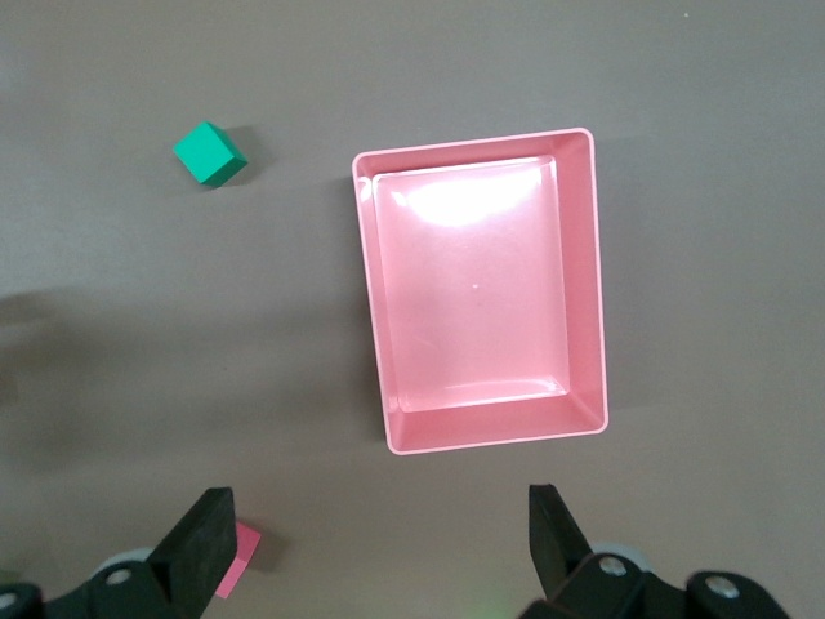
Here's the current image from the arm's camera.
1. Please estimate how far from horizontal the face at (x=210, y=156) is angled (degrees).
about 1 degree
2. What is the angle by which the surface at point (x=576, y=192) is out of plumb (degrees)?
about 4 degrees
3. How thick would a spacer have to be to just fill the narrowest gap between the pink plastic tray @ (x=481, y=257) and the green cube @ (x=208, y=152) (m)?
about 0.133 meters
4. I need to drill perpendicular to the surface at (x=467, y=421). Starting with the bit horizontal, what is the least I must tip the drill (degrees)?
about 5 degrees
